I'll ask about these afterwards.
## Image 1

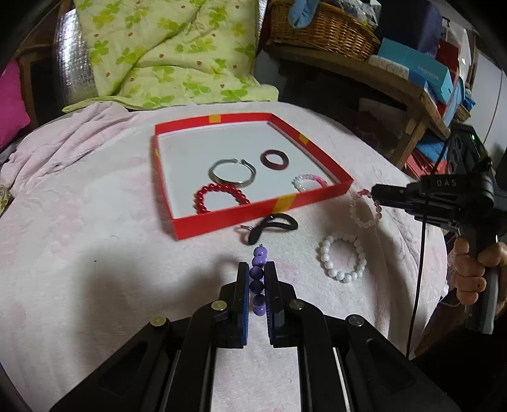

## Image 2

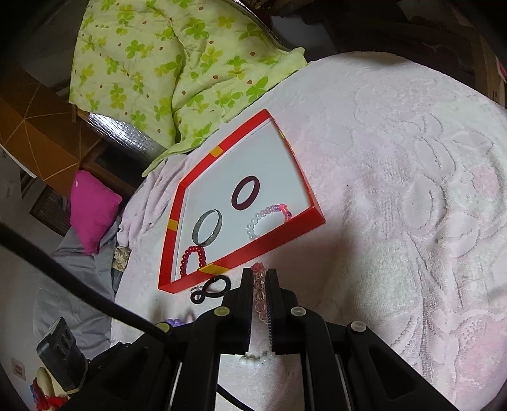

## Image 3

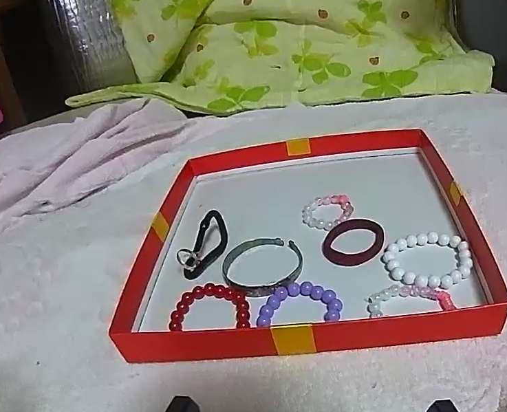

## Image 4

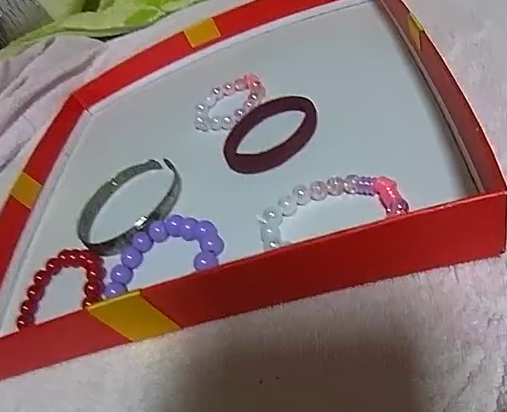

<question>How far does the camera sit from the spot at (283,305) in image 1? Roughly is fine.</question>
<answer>Close to 79 millimeters.</answer>
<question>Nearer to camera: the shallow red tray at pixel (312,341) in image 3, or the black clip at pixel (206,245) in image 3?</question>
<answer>Should be the shallow red tray.</answer>
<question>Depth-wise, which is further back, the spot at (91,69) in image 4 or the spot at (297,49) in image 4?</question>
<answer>I'd go with the spot at (91,69) in image 4.</answer>
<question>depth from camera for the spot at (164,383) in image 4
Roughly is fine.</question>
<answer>The camera is 166 millimeters from the spot at (164,383) in image 4.</answer>
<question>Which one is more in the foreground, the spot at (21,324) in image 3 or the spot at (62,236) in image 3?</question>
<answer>I'd say the spot at (21,324) in image 3.</answer>
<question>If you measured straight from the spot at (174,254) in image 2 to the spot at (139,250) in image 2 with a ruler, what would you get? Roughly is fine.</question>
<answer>roughly 346 millimeters</answer>
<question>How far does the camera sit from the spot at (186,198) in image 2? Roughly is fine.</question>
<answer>Around 427 millimeters.</answer>
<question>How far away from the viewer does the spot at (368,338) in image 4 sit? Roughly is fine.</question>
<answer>Roughly 146 millimeters from the viewpoint.</answer>
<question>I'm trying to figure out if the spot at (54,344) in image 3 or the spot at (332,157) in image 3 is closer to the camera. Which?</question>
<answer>The spot at (54,344) in image 3 is closer.</answer>
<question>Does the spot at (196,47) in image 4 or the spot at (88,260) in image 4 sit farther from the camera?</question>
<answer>The spot at (196,47) in image 4 is farther.</answer>
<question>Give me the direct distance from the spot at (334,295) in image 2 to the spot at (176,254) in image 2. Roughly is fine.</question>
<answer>Roughly 284 millimeters.</answer>
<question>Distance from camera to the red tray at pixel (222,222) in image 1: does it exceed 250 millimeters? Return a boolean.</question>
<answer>False</answer>
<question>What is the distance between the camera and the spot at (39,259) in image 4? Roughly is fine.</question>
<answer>I'd say 271 millimeters.</answer>
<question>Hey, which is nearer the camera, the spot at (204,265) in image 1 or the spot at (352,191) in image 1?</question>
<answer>That's the spot at (204,265) in image 1.</answer>
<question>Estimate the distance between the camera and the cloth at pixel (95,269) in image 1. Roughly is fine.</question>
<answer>It's roughly 154 millimeters from the lens.</answer>
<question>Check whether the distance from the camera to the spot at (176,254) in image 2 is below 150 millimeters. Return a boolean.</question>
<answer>False</answer>
